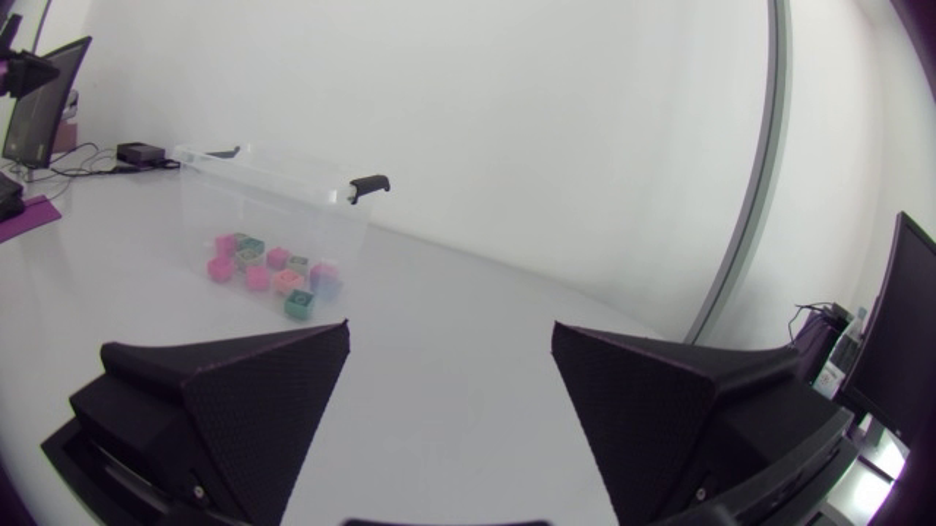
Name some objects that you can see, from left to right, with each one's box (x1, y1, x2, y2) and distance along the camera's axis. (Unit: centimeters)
clear plastic storage box: [173, 145, 389, 321], 32.2 cm
pink cube: [208, 256, 235, 283], 36.9 cm
pink cube: [215, 234, 237, 257], 34.9 cm
green cube: [235, 248, 263, 272], 35.3 cm
pink cube: [246, 266, 271, 291], 36.3 cm
pink cube: [266, 247, 291, 270], 34.1 cm
pink cube: [273, 269, 304, 294], 35.5 cm
green cube: [284, 289, 313, 320], 37.3 cm
green cube: [287, 256, 309, 276], 34.0 cm
pink cube: [310, 263, 339, 288], 36.1 cm

